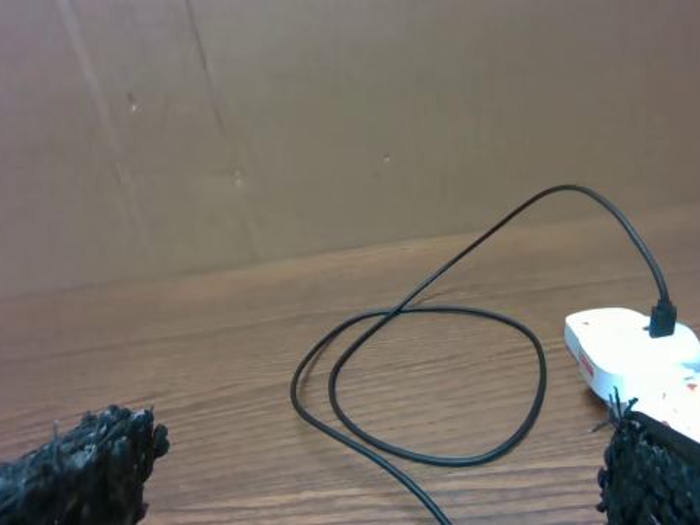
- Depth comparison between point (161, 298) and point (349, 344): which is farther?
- Point (161, 298).
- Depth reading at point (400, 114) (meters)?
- Around 0.567 m.
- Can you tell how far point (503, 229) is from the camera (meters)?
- Around 0.616 m.
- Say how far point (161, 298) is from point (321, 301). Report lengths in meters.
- Around 0.231 m.
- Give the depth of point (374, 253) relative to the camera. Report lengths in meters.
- Around 0.627 m.
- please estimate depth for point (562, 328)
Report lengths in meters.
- Around 0.405 m.
